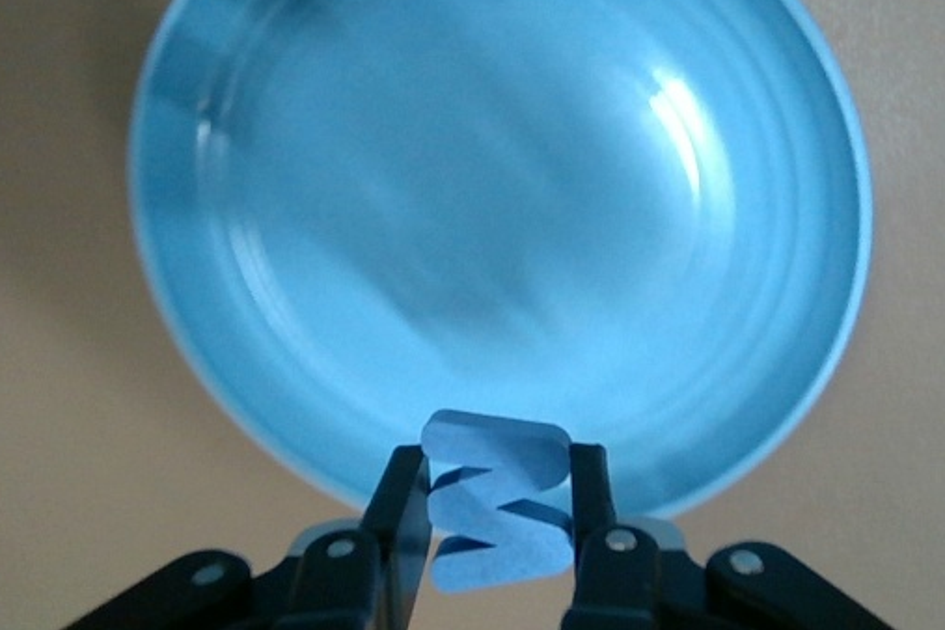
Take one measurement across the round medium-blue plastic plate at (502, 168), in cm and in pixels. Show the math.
Real size ≈ 19.3 cm
Opposite edges: (128, 161), (870, 186)
Size in the image = sqrt((870 - 128)^2 + (186 - 161)^2) = 742 px
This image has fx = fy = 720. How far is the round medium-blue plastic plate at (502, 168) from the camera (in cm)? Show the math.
Depth = focal length * real size / size in the image = 720 * 19.3 / 742 = 18.7 cm
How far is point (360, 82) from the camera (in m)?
0.198
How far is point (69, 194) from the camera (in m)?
0.229
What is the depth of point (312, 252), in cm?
21.7
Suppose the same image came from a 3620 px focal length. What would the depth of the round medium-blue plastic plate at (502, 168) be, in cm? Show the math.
Depth = focal length * real size / size in the image = 3620 * 19.3 / 742 = 94.2 cm
